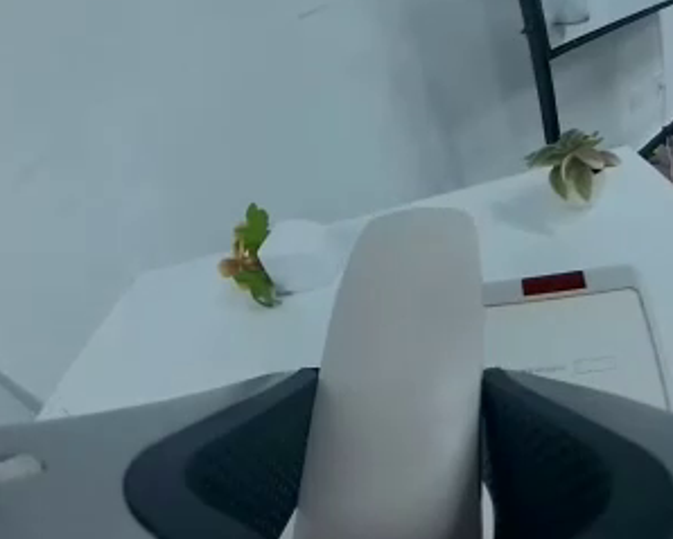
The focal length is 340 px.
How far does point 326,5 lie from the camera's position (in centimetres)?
61.5

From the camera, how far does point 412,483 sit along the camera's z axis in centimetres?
8.5

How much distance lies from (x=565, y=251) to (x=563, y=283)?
0.419ft

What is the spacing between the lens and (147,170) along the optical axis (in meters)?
0.700

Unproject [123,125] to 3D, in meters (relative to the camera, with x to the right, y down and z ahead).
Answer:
(-0.457, -0.280, 0.639)

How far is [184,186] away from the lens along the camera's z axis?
0.739 metres

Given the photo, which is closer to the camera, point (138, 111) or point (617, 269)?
point (617, 269)

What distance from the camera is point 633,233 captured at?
0.799ft

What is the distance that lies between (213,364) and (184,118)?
53.4 centimetres

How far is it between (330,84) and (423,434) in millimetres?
775

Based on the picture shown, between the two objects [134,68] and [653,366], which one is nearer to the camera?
[653,366]

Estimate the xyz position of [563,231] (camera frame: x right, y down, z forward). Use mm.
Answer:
(225, -33, 292)

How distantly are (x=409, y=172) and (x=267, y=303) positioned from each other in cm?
61.4

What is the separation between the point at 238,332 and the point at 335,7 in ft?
2.239

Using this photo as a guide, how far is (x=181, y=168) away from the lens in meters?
0.717

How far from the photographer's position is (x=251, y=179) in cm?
77.3

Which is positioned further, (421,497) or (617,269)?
(617,269)

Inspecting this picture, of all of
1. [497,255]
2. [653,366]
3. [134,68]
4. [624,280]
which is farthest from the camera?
[134,68]

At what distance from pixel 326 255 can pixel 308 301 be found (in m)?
0.056

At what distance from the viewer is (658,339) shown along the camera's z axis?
13.4 centimetres

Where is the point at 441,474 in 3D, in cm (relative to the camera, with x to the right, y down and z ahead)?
(2.6, 5.6, 8.5)

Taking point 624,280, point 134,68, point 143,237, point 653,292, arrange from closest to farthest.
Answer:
point 624,280 → point 653,292 → point 134,68 → point 143,237

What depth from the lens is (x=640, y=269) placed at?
21.9 cm
